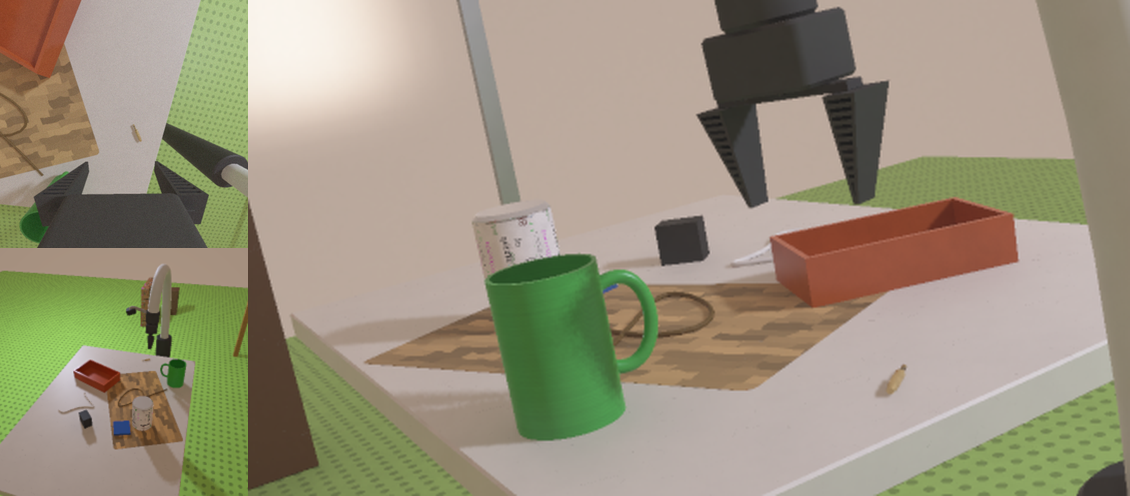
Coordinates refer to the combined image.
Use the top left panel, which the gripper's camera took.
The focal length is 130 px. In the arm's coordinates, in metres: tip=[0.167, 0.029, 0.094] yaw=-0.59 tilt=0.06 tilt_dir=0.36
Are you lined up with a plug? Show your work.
Plug: pixel (137, 133)
Going straight down, the gripper lands at: (119, 139)
Offset right in the image ≈ 0.039 m
Offset up in the image ≈ 0.014 m
Image right, in the arm's axes = (cos(yaw), sin(yaw)) = (cos(-0.59), sin(-0.59)) = (0.831, -0.556)
Image up, in the arm's axes = (-sin(yaw), cos(yaw)) = (0.556, 0.831)
Move = offset right × image right + offset up × image up = 0.039 × (0.831, -0.556) + 0.014 × (0.556, 0.831) = (0.040, -0.010) m
New position = tip + move = (0.167, 0.029) + (0.040, -0.010) = (0.207, 0.019) m
Length of the move = √(0.040² + (-0.010)²) = 0.041 m
Lined up (within 0.02 m)? 0.041 ≥ 0.02, so no
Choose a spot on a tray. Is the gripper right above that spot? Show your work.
Tray: pixel (23, 18)
Going straight down, the gripper lands at: (119, 139)
Offset right in the image ≈ -0.160 m
Offset up in the image ≈ 0.216 m
Image right, in the arm's axes = (cos(yaw), sin(yaw)) = (cos(-0.59), sin(-0.59)) = (0.831, -0.556)
Image up, in the arm's axes = (-sin(yaw), cos(yaw)) = (0.556, 0.831)
Move = offset right × image right + offset up × image up = -0.160 × (0.831, -0.556) + 0.216 × (0.556, 0.831) = (-0.013, 0.268) m
New position = tip + move = (0.167, 0.029) + (-0.013, 0.268) = (0.154, 0.297) m
Length of the move = √((-0.013)² + 0.268²) = 0.268 m
Lined up (within 0.02 m)? 0.268 ≥ 0.02, so no
